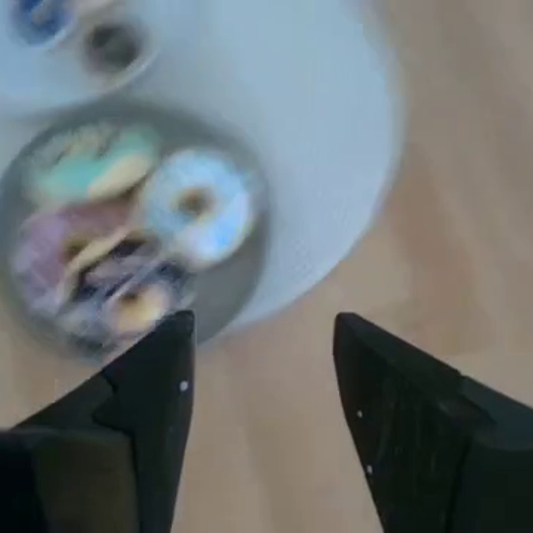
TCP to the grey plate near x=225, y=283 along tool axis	21.0 cm
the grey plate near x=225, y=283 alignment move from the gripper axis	0.6 cm to the left; 7.2 cm down
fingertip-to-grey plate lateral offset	0.6 cm to the left
